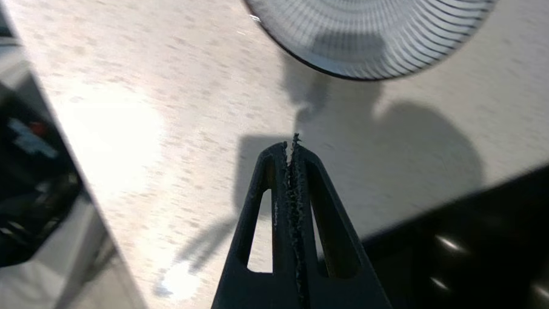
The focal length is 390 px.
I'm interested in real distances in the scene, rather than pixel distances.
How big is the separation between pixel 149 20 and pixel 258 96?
82 millimetres

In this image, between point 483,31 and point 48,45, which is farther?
point 483,31

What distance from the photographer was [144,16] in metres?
0.236

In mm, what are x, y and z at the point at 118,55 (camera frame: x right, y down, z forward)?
(-97, -61, 237)

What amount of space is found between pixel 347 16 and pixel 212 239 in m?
0.177

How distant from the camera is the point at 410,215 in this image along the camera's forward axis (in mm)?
298

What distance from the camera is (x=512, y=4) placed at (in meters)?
0.288

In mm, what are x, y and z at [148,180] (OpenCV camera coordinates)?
(-84, 17, 252)

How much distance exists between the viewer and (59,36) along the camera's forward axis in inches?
9.01

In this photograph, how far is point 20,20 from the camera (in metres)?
0.224

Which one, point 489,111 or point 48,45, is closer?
point 48,45

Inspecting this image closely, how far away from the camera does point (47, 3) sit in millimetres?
225

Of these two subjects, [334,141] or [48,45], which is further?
[334,141]

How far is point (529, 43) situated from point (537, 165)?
0.093 m

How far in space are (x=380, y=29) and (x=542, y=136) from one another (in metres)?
0.157

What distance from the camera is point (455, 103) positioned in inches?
11.47

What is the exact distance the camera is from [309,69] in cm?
26.6

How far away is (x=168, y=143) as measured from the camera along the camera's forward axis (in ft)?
0.825

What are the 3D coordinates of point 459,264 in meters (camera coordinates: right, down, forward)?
(0.147, 0.088, 0.314)

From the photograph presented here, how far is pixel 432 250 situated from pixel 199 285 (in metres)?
0.186

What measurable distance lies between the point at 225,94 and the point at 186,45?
39 mm
